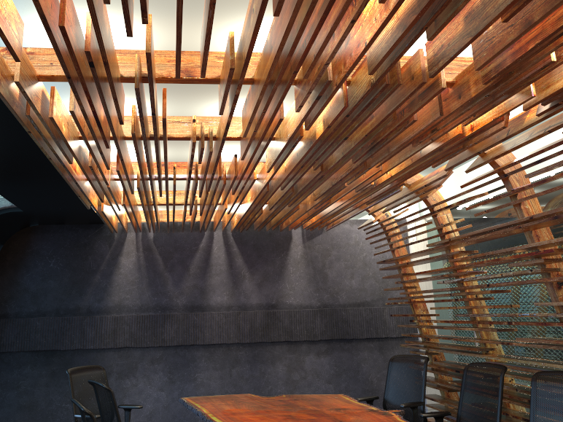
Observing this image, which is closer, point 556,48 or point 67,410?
point 556,48

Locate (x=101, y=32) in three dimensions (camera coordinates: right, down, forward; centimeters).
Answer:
(-79, -78, 270)

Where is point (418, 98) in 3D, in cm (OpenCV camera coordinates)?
(86, -70, 400)

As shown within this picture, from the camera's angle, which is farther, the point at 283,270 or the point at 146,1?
the point at 283,270

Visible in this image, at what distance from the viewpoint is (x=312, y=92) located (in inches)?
151

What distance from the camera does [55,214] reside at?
8.51 m

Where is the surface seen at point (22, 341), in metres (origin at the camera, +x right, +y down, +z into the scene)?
(-3.67, 1.83, 9.33)

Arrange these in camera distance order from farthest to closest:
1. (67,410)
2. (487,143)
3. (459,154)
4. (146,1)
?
(67,410) > (459,154) > (487,143) > (146,1)

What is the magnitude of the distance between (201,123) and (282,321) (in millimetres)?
5650

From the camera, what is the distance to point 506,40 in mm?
3044

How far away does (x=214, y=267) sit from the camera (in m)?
9.94

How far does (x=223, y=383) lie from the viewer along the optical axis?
383 inches

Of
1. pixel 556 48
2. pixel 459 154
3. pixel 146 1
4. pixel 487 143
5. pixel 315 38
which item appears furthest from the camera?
pixel 459 154

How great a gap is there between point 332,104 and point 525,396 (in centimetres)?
375

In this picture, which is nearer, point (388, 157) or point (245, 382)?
point (388, 157)

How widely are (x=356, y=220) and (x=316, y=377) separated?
243cm

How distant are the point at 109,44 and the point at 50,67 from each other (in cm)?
77

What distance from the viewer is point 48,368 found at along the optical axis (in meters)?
9.35

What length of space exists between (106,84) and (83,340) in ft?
21.7

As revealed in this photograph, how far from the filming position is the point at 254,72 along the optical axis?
152 inches

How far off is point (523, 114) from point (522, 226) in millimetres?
1015

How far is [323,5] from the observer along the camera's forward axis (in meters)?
2.61

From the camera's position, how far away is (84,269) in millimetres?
9631
